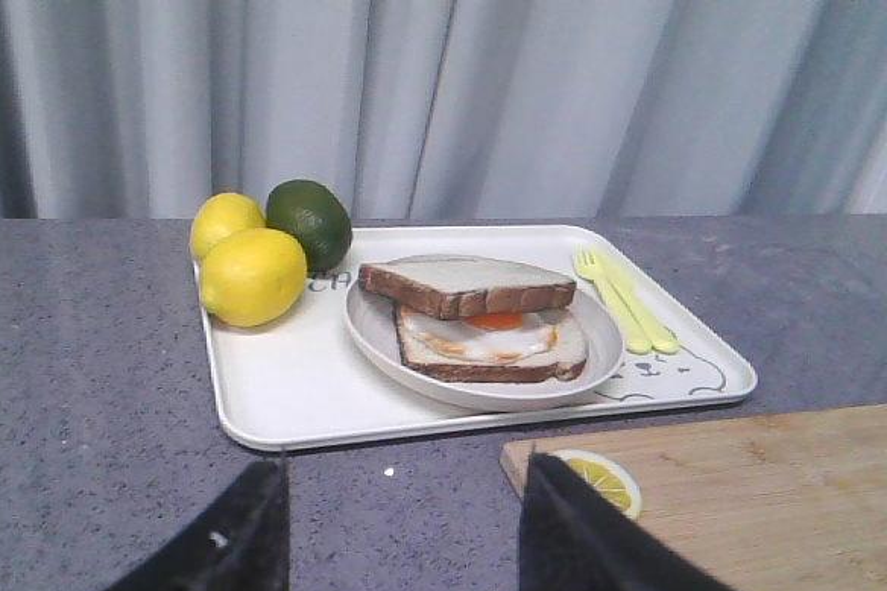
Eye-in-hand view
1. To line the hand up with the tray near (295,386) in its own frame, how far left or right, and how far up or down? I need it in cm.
6.3 cm left / 12.8 cm down
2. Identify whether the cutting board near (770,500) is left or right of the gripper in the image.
Right
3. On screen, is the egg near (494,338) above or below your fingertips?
Above
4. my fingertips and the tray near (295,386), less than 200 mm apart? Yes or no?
No
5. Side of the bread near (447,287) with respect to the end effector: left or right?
Right
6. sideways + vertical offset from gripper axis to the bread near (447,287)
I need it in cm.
3.4 cm right / 6.7 cm down
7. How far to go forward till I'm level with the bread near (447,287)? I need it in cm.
About 35.8 cm
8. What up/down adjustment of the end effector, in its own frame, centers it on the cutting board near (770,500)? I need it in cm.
16.9 cm down
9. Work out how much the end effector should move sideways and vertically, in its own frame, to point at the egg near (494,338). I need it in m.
0.068 m right / 0.107 m down
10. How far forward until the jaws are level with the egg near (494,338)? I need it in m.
About 0.372 m
